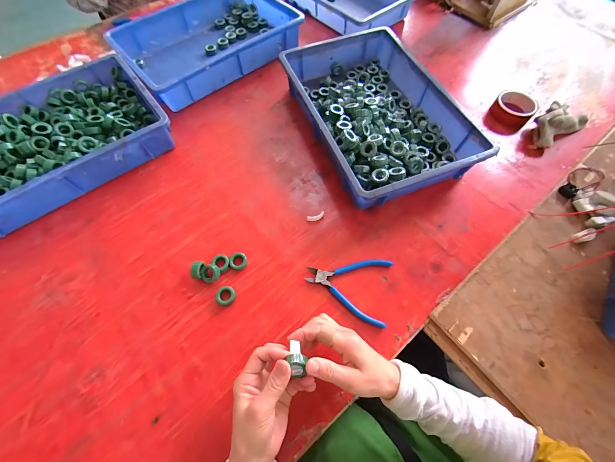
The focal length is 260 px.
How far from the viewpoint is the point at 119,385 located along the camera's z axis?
1.260 feet

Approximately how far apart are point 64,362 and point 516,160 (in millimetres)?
925

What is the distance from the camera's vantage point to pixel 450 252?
1.566 feet

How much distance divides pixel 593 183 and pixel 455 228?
275mm

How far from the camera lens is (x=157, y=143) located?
0.55m

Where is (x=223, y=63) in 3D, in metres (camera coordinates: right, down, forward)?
(-0.201, -0.401, 0.618)

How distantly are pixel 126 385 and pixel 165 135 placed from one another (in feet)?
1.52

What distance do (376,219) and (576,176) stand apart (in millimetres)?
422

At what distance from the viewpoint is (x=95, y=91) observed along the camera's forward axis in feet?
1.98

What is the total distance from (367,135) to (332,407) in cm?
47.4

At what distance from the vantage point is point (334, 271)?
17.74 inches

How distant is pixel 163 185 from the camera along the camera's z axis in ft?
1.77

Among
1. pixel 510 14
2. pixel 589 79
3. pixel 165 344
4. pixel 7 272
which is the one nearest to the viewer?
pixel 165 344

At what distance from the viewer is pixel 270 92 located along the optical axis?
65.9cm

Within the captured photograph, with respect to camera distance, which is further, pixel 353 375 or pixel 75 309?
pixel 75 309

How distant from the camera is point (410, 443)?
15.50 inches

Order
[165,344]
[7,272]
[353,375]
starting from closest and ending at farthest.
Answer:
1. [353,375]
2. [165,344]
3. [7,272]

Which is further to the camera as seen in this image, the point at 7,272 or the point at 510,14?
the point at 510,14

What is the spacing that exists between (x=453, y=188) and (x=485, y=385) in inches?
13.97

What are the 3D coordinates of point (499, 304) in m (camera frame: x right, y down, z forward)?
(0.314, 0.120, 0.422)

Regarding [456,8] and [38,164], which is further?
[456,8]

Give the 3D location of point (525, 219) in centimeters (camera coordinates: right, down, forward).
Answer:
(41.6, -2.1, 49.3)

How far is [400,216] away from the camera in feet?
1.66
